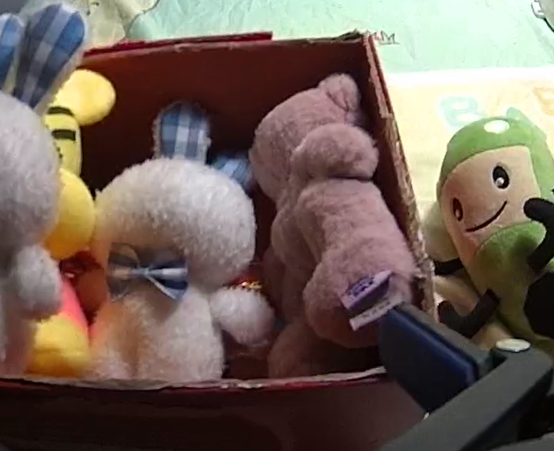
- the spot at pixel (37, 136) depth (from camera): 212 millimeters
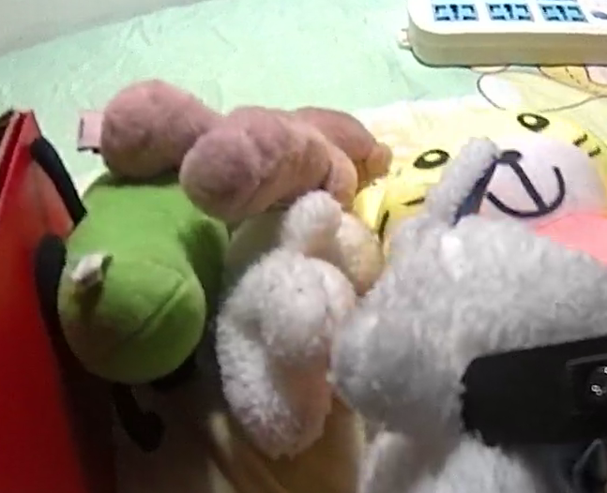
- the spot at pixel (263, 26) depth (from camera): 592 millimeters
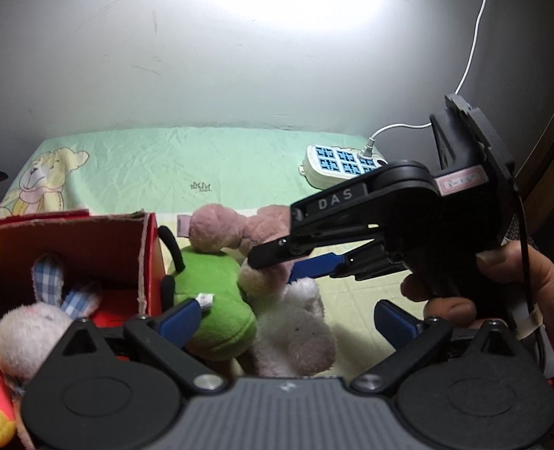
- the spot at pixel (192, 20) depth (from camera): 369 millimeters
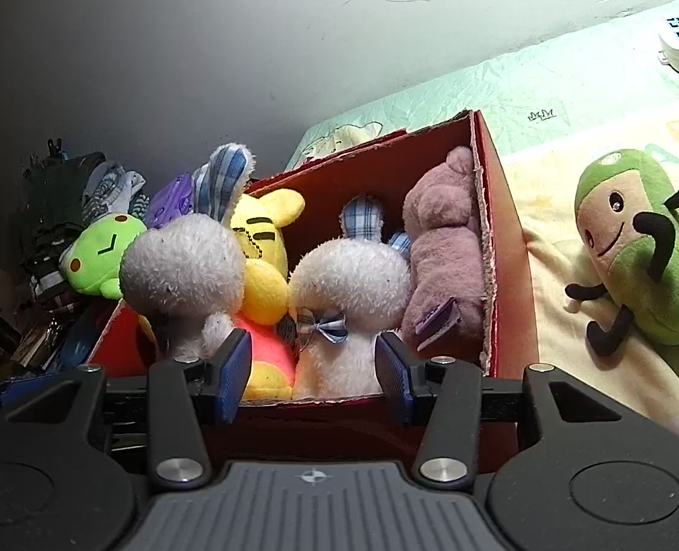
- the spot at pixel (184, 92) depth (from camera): 732 millimeters
